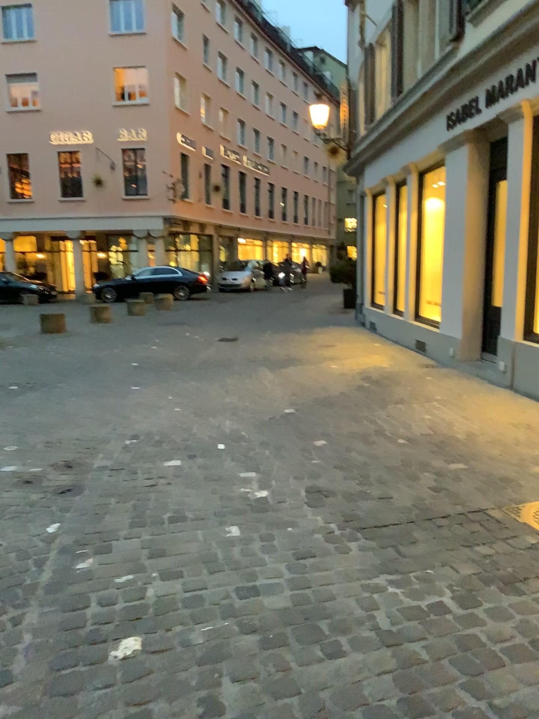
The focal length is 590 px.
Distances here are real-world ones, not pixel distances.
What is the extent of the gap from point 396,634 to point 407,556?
0.58 meters

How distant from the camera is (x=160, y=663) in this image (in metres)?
1.97

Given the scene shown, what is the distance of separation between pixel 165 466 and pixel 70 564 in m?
1.30

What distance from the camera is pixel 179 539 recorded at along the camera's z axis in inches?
112

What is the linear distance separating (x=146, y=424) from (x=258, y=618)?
9.57 feet

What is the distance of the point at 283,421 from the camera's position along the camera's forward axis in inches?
194

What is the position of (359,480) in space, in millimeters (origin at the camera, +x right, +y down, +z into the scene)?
(544, 768, 3549)

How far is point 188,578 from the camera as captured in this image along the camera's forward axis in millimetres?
2479

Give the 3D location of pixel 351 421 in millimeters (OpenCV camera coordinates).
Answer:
(669, 564, 4812)

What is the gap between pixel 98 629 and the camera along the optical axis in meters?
2.15

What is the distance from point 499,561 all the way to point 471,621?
48 centimetres

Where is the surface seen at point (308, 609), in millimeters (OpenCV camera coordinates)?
(152, 968, 2232)

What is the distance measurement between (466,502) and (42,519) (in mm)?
2230

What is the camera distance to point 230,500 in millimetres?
3326

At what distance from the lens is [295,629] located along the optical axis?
2.12m

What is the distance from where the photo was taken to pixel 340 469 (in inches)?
148

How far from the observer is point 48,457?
13.5 feet
